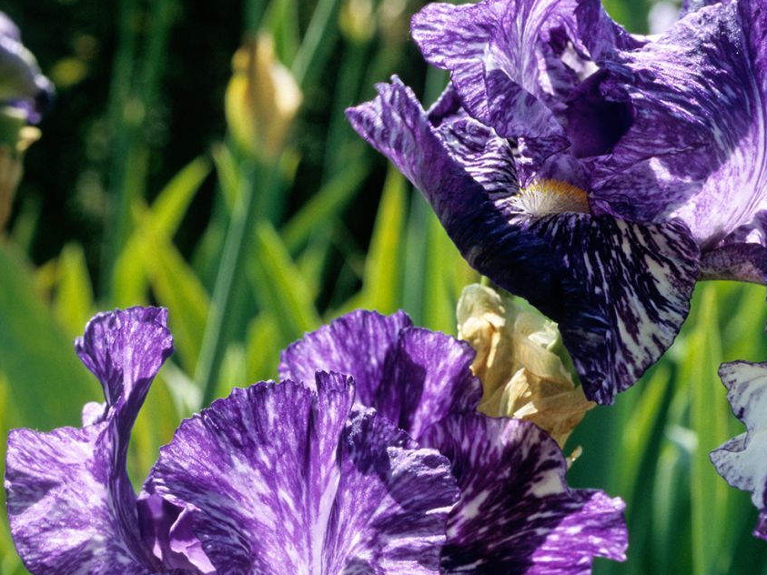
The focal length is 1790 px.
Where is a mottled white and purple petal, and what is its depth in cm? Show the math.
Location: (543, 247)
Endpoints: (365, 105), (669, 342)
Span in the image = √((669 - 365)² + (342 - 105)²) = 385 px
Physical span ≈ 8.4 cm
Distance from the camera = focal length · physical span / span in the image = 1790 · 8.4 / 385 = 39.1 cm
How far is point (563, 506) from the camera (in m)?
0.377
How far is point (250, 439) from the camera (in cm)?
36.1
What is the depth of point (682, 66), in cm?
38.7
